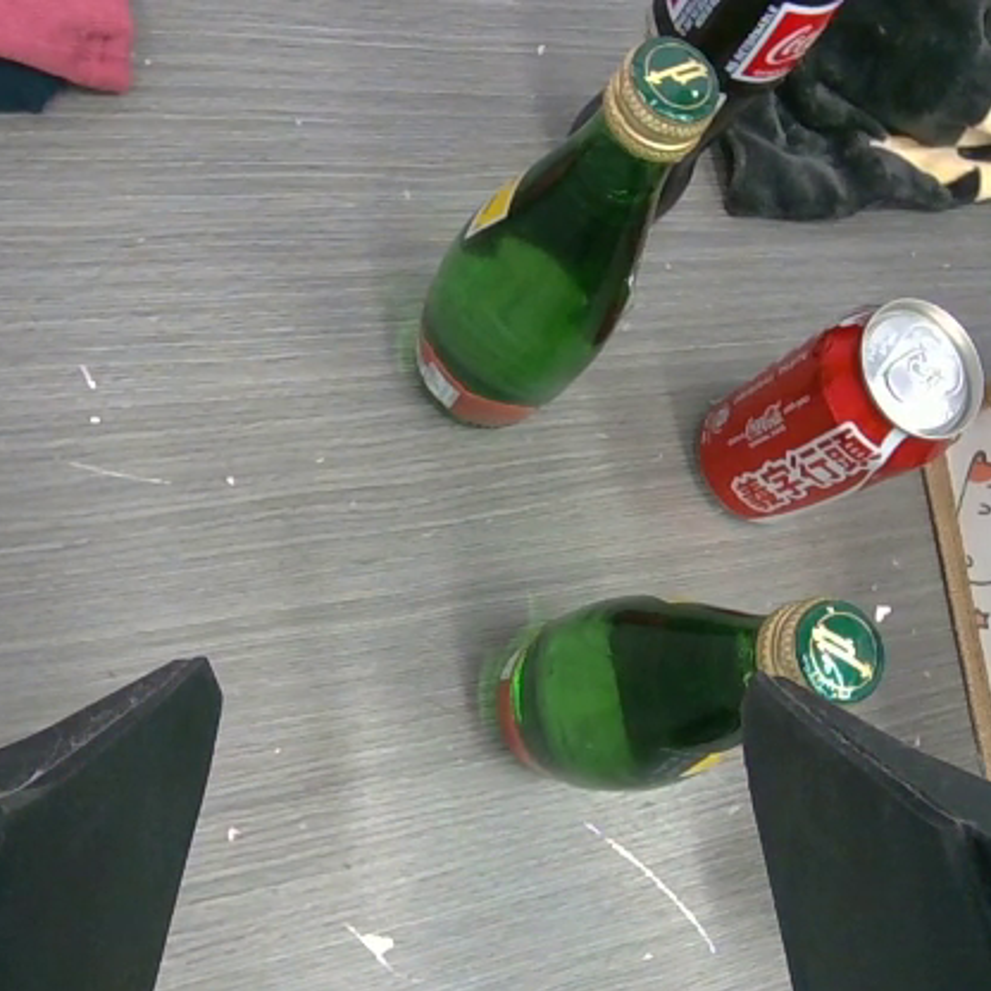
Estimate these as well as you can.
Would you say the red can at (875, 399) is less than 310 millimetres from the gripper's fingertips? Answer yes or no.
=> Yes.
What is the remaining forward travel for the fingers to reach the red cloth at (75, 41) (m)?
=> About 0.305 metres.
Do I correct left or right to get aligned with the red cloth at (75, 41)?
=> Left.
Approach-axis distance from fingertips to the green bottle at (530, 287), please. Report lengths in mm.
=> About 187 millimetres.
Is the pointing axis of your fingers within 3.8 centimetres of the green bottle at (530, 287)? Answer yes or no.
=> No.
